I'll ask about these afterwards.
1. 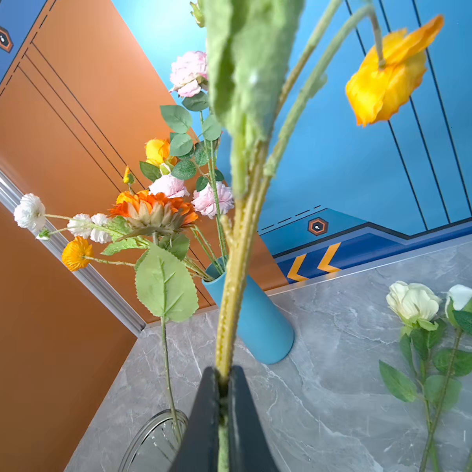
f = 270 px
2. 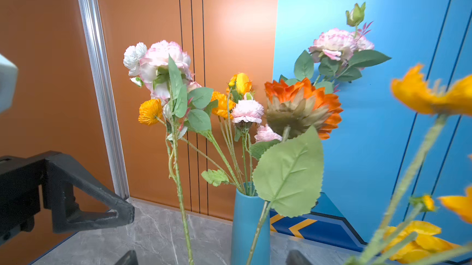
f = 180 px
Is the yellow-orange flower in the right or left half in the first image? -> left
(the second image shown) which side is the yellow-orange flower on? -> right
